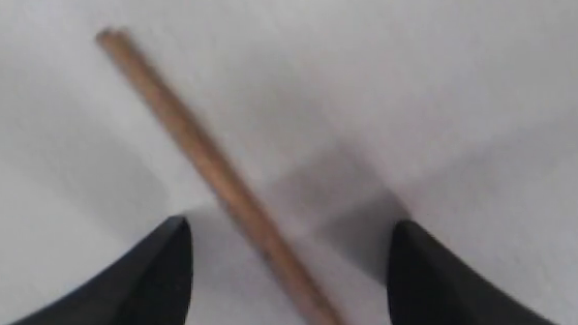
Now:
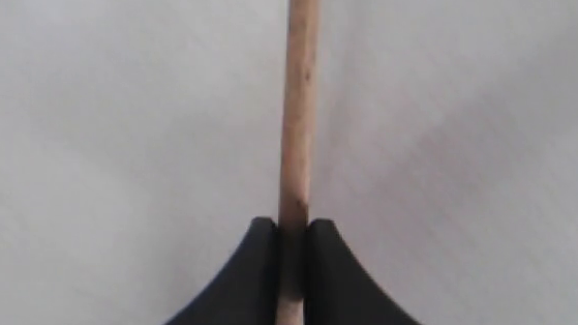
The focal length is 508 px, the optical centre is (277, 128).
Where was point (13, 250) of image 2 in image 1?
out of view
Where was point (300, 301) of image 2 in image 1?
on the gripper
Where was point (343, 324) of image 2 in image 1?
on the gripper
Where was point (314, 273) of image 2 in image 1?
on the gripper
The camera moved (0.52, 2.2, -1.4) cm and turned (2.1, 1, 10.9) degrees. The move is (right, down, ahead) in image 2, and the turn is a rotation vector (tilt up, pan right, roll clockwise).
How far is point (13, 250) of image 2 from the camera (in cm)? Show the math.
In image 1: out of view, so can't triangulate
Depth ≈ 14.2 cm
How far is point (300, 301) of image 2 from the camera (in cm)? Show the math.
In image 1: it moves with the camera, so can't triangulate
Depth ≈ 10.1 cm
